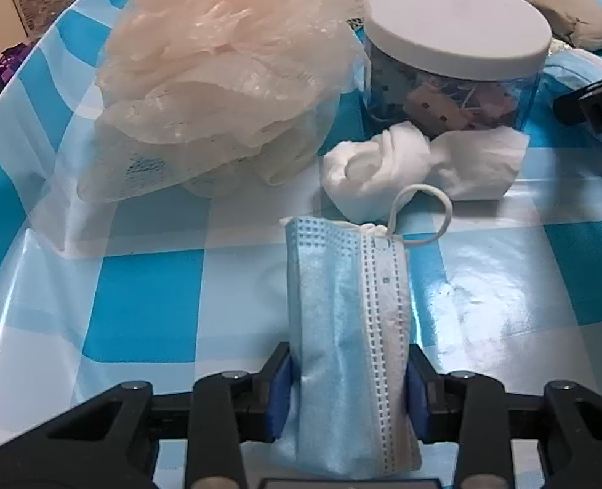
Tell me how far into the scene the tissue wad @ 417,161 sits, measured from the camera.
Approximately 19.5 cm
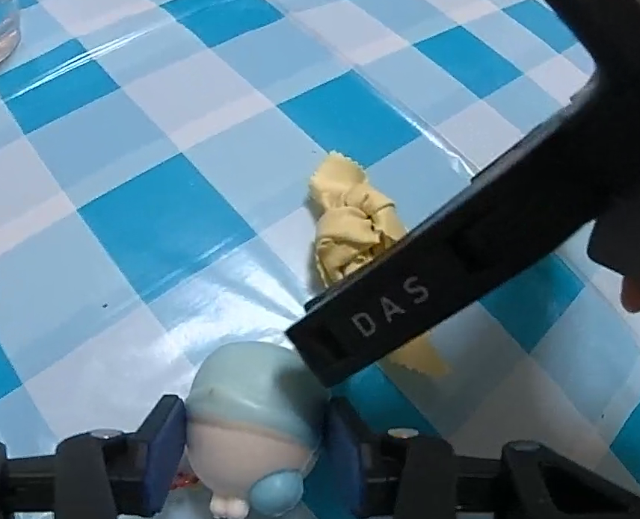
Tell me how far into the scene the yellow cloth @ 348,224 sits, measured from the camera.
Approximately 21.7 cm
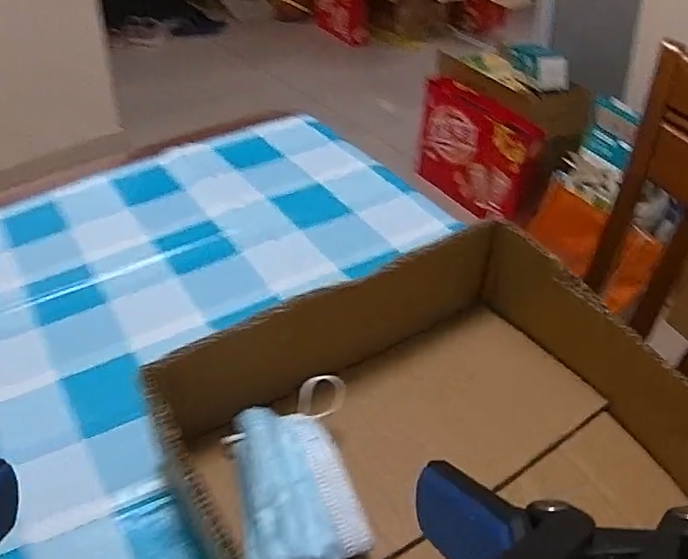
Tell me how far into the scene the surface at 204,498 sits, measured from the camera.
Approximately 25.6 cm
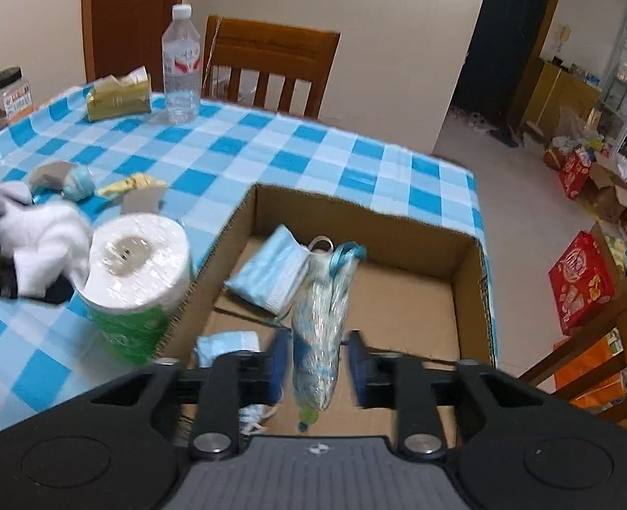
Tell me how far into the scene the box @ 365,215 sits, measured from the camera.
Approximately 37.6 cm
